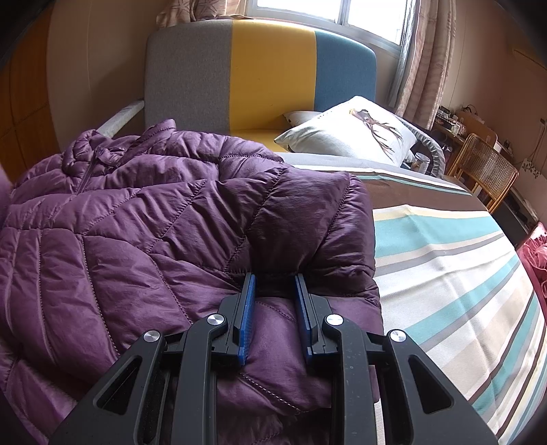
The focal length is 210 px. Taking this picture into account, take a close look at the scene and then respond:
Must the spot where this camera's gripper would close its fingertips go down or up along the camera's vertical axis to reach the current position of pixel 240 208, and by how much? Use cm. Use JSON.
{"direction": "up", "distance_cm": 4.8}

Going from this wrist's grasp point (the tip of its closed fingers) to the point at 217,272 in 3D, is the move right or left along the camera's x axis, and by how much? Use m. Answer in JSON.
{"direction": "left", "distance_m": 0.033}

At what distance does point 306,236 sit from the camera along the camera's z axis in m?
0.118

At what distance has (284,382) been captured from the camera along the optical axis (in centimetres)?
7.2

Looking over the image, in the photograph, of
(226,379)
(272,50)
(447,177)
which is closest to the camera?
(226,379)

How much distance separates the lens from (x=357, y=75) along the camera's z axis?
78.0cm

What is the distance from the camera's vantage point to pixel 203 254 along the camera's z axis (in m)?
0.116

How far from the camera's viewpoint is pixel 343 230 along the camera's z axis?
121 mm

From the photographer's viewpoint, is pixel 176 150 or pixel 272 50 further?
pixel 272 50

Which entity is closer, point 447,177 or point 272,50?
point 272,50

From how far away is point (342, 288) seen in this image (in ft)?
0.357

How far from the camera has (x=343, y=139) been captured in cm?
49.7

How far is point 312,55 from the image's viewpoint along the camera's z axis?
690 mm

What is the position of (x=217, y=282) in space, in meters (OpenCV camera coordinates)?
(-0.031, 0.031, 0.112)

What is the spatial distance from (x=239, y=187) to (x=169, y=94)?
834 millimetres

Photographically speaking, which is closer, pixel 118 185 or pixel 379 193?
pixel 118 185

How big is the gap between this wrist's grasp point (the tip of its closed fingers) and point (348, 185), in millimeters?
84

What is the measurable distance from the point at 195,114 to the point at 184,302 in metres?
0.858

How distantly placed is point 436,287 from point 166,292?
20.8 cm

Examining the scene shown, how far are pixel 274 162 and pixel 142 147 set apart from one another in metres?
0.150

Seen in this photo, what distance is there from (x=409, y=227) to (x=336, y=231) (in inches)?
5.10

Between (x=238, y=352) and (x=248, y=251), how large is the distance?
66 millimetres

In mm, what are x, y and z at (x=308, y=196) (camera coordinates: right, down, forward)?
(21, -19, 127)

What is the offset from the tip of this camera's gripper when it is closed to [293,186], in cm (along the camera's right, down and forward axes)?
(1.2, -6.2, 0.3)

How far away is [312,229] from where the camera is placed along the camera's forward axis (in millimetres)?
120

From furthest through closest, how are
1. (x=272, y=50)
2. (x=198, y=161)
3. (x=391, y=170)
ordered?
1. (x=272, y=50)
2. (x=391, y=170)
3. (x=198, y=161)

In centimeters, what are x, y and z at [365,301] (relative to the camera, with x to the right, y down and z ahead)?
(4.9, 4.0, 10.1)
